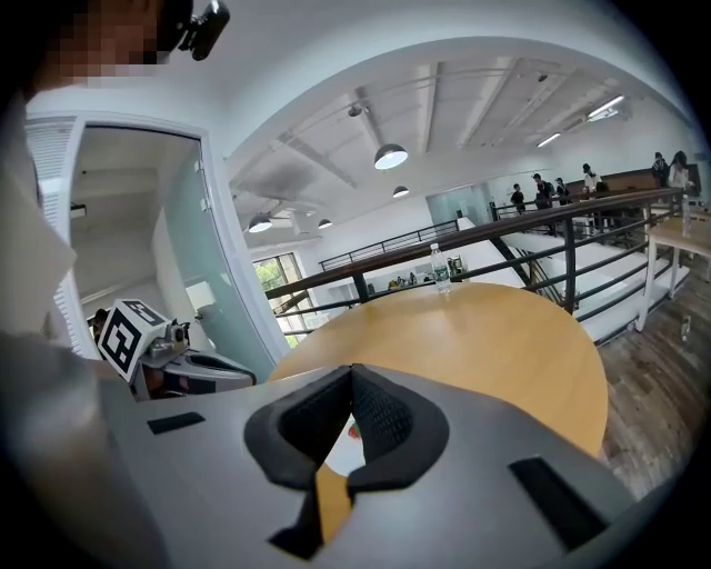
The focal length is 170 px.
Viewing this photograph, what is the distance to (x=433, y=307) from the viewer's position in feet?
2.226

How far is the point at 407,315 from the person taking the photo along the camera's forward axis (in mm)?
703

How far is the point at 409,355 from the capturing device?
460 mm

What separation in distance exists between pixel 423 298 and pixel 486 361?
49.5 centimetres

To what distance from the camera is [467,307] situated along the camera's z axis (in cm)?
57.5

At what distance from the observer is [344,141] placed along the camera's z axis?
3363mm

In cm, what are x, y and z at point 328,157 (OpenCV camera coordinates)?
(-71.4, -319.9, 373.8)

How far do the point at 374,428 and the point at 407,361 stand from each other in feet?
1.354

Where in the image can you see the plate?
(341, 443)

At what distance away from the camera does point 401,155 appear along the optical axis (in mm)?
2111

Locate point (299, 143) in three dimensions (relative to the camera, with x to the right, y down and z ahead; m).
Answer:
(-1.231, -2.987, 2.956)

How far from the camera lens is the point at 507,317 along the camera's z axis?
42.2 centimetres

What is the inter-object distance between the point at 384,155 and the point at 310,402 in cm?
280.0

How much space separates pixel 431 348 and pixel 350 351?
0.922 ft

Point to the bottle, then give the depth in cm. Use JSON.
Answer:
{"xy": [441, 267], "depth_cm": 72.0}

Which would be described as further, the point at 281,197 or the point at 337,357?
the point at 281,197

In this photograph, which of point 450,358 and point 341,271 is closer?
point 450,358

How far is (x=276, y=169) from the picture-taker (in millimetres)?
3448

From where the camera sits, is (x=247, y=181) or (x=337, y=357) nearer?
(x=337, y=357)
